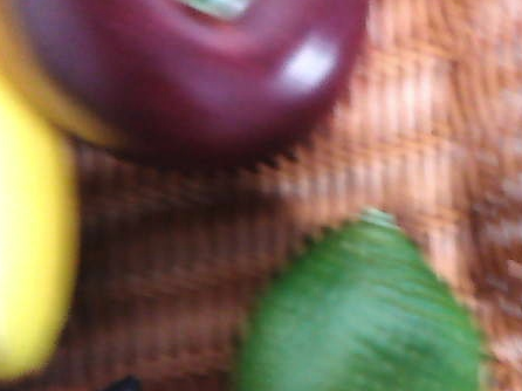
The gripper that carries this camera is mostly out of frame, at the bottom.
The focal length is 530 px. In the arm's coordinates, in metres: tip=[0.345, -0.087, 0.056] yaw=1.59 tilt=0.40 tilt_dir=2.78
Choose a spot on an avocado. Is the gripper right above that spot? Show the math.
Avocado: at (359, 382)
Spot straight below the gripper: (342, 387)
Gap right in the image ≈ -0.001 m
Gap up in the image ≈ 0.006 m
Image right, in the arm's axes = (cos(yaw), sin(yaw)) = (cos(1.59), sin(1.59)) = (-0.019, 1.000)
Image up, in the arm's axes = (-sin(yaw), cos(yaw)) = (-1.000, -0.019)
Move = gap right · image right + gap up · image up = -0.001 · (-0.019, 1.000) + 0.006 · (-1.000, -0.019) = (-0.006, -0.001) m
Goal = tip + move = (0.345, -0.087) + (-0.006, -0.001) = (0.339, -0.088) m
Length of the move = √((-0.006)² + (-0.001)²) = 0.006 m
Lined up (within 0.02 m)? 0.006 < 0.02, so yes
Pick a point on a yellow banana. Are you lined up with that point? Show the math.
Yellow banana: at (8, 247)
Spot straight below the gripper: (342, 387)
Gap right in the image ≈ -0.064 m
Gap up in the image ≈ 0.032 m
Image right, in the arm's axes = (cos(yaw), sin(yaw)) = (cos(1.59), sin(1.59)) = (-0.019, 1.000)
Image up, in the arm's axes = (-sin(yaw), cos(yaw)) = (-1.000, -0.019)
Move = gap right · image right + gap up · image up = -0.064 · (-0.019, 1.000) + 0.032 · (-1.000, -0.019) = (-0.031, -0.065) m
Goal = tip + move = (0.345, -0.087) + (-0.031, -0.065) = (0.314, -0.152) m
Length of the move = √((-0.031)² + (-0.065)²) = 0.072 m
Lined up (within 0.02 m)? 0.072 ≥ 0.02, so no
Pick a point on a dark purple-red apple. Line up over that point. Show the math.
Dark purple-red apple: at (190, 61)
Spot straight below the gripper: (342, 387)
Gap right in the image ≈ -0.029 m
Gap up in the image ≈ 0.060 m
Image right, in the arm's axes = (cos(yaw), sin(yaw)) = (cos(1.59), sin(1.59)) = (-0.019, 1.000)
Image up, in the arm's axes = (-sin(yaw), cos(yaw)) = (-1.000, -0.019)
Move = gap right · image right + gap up · image up = -0.029 · (-0.019, 1.000) + 0.060 · (-1.000, -0.019) = (-0.059, -0.030) m
Goal = tip + move = (0.345, -0.087) + (-0.059, -0.030) = (0.286, -0.117) m
Length of the move = √((-0.059)² + (-0.030)²) = 0.066 m
Lined up before the move (within 0.02 m)? 0.066 ≥ 0.02, so no
